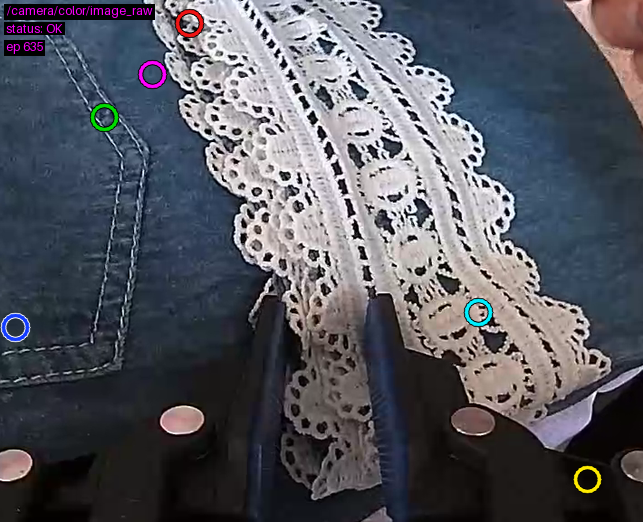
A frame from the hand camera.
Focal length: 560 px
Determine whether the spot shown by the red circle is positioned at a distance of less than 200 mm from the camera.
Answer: Yes
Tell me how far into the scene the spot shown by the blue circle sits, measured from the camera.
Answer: Looks like 91 mm.
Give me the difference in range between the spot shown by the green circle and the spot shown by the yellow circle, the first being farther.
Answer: The spot shown by the green circle sits 51 mm further back.
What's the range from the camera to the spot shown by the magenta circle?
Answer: Maybe 135 mm.
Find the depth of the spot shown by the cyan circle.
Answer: Looks like 133 mm.
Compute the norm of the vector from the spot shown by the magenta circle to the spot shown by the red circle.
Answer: roughly 26 mm
